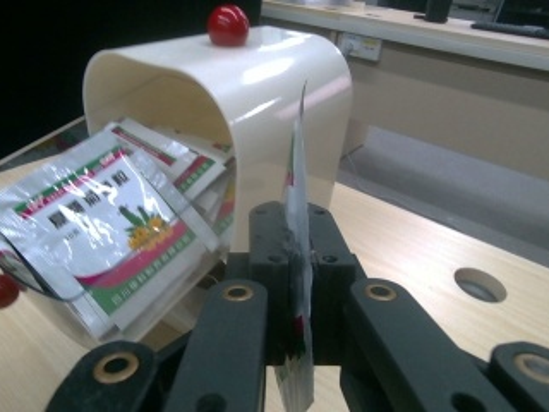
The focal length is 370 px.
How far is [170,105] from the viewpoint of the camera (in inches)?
11.42

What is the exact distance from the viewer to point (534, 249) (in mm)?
1523

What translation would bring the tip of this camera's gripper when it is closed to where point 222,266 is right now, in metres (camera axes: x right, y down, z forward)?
(-0.034, 0.031, 0.115)

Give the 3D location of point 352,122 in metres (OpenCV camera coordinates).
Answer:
(0.397, -0.427, 1.942)

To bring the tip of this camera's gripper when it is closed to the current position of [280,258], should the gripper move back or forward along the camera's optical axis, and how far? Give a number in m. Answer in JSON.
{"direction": "back", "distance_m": 0.032}

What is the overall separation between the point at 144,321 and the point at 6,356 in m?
0.163

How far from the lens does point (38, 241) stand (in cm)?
16.1

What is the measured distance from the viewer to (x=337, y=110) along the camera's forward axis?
0.909 ft

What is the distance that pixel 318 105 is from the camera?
0.250 meters

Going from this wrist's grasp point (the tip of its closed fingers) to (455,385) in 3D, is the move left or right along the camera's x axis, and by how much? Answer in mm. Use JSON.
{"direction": "right", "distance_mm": 22}

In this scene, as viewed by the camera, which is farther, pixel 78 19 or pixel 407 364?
pixel 78 19

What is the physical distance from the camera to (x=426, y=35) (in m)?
1.343

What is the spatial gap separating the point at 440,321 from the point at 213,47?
29.7 cm

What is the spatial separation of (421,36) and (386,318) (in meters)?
1.517

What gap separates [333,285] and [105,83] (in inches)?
8.73

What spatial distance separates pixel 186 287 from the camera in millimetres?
205

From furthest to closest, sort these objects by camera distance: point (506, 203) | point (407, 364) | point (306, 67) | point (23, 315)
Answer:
point (506, 203) > point (23, 315) > point (306, 67) > point (407, 364)

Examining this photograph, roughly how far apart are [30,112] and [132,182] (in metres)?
0.707

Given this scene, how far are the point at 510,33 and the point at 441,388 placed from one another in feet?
5.431

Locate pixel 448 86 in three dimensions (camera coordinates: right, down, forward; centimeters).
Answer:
(63.1, -43.4, 139.2)

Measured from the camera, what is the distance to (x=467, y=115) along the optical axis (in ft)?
4.584

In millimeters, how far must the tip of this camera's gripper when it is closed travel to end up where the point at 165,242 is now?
97

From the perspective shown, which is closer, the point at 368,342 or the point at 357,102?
the point at 368,342

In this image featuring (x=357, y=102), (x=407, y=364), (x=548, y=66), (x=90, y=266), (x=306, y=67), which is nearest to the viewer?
(x=407, y=364)

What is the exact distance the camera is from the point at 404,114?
1.519 metres

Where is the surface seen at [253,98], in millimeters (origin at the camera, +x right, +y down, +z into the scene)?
(-11, -56, 194)
